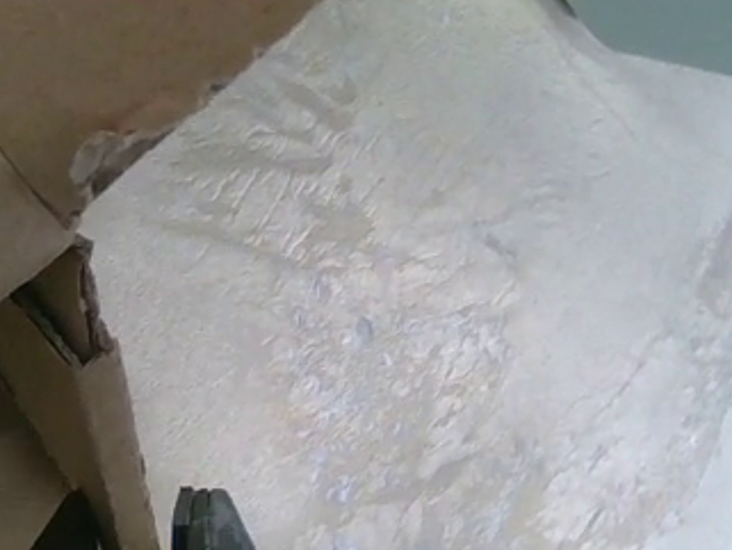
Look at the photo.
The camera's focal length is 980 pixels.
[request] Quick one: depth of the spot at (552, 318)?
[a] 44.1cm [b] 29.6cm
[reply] [b]
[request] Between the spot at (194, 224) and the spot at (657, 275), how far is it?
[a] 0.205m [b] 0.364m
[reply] [a]
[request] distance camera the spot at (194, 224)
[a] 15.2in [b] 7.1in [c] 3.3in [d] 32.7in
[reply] [b]
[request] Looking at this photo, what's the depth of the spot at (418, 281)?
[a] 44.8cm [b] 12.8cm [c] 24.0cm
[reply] [c]
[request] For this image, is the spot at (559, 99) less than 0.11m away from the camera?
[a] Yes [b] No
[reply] [b]
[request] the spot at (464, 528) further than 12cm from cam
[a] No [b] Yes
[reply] [b]
